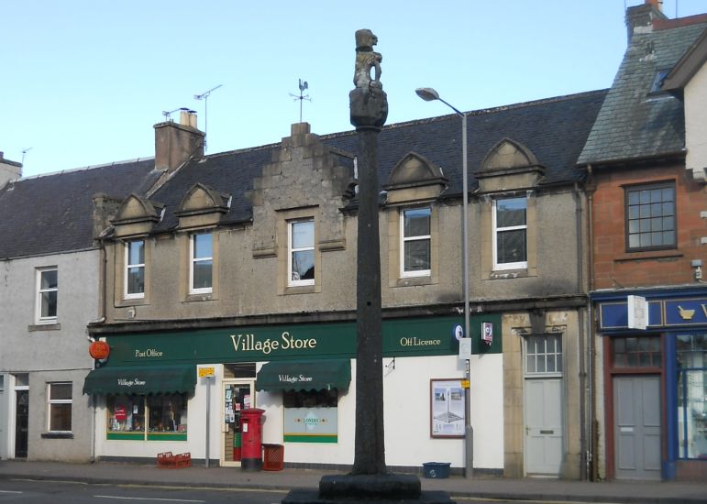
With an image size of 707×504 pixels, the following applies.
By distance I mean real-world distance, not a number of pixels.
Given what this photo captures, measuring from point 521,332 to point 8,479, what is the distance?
44.6ft

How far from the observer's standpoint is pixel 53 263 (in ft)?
109

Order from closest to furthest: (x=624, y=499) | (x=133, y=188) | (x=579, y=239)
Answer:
1. (x=624, y=499)
2. (x=579, y=239)
3. (x=133, y=188)

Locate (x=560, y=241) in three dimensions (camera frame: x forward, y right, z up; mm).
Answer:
(24219, 4706, 239)

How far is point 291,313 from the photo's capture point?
1101 inches

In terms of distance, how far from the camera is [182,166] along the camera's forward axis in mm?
34844

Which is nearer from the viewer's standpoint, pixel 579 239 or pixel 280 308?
pixel 579 239

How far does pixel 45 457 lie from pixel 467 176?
15.9m

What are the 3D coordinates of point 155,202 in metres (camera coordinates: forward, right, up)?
(31.86, -5.92, 1.49)

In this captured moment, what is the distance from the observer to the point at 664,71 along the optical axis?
2514cm

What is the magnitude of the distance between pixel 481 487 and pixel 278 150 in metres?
11.3

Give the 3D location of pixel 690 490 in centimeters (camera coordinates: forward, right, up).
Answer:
(2053, 648, -460)

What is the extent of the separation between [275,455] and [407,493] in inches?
606

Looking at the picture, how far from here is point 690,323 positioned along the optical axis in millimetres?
22438

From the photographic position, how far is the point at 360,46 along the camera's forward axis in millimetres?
13672

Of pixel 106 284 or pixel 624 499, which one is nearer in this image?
pixel 624 499

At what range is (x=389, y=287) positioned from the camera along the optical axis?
26.6 metres

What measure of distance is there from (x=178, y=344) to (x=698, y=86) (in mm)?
15656

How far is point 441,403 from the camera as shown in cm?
2556

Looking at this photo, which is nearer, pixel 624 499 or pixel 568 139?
pixel 624 499

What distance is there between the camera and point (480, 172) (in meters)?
25.2

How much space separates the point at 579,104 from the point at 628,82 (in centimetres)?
194

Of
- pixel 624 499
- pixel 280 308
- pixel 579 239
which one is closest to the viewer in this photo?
pixel 624 499
